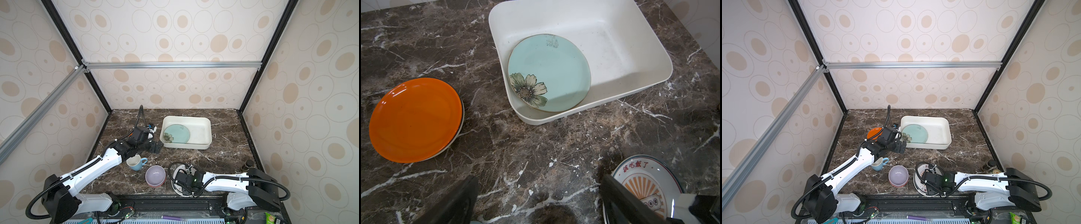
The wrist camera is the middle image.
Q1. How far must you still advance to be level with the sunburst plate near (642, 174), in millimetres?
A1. 118

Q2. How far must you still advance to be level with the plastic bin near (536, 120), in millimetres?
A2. 118

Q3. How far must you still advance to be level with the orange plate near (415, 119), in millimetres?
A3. 153

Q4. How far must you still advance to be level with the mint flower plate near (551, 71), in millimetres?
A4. 252

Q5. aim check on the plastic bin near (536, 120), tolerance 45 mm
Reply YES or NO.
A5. YES

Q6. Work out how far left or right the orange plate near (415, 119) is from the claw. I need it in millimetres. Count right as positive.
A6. -237

